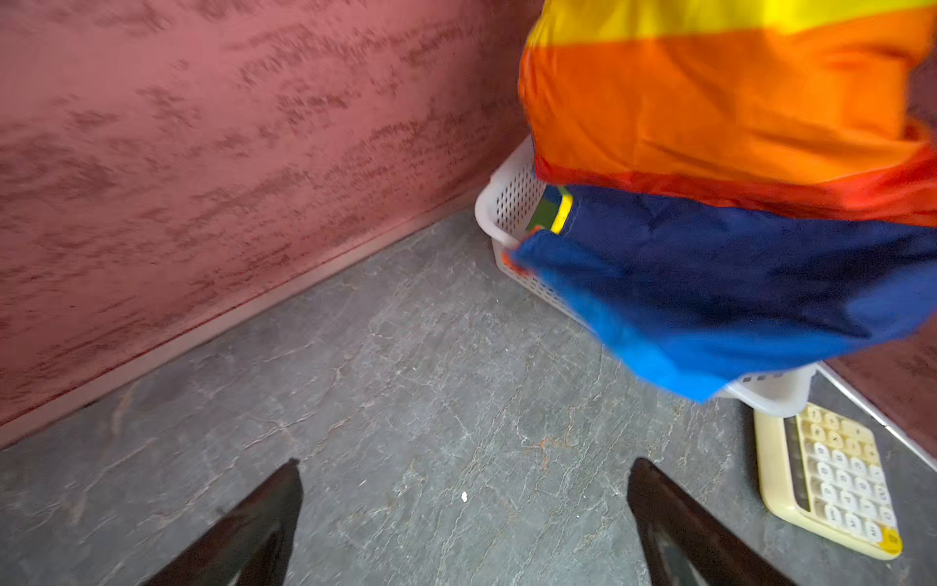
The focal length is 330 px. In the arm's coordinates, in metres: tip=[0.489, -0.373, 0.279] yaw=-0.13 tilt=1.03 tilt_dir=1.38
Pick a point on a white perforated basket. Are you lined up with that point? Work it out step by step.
White perforated basket: at (776, 393)
Going straight down, the gripper lands at: (437, 504)
Error right in the picture ≈ 0.293 m
Error up in the picture ≈ 0.072 m
Picture right, in the arm's axes = (cos(yaw), sin(yaw)) = (cos(-0.13), sin(-0.13)) = (0.992, -0.130)
Picture up, in the arm's axes = (-sin(yaw), cos(yaw)) = (0.130, 0.992)
Move = error right × picture right + error up × picture up = 0.293 × (0.992, -0.130) + 0.072 × (0.130, 0.992) = (0.300, 0.033) m
Target = tip + move = (0.489, -0.373) + (0.300, 0.033) = (0.789, -0.340) m
Length of the move = √(0.300² + 0.033²) = 0.302 m
Lined up (within 0.02 m)? 0.302 ≥ 0.02, so no
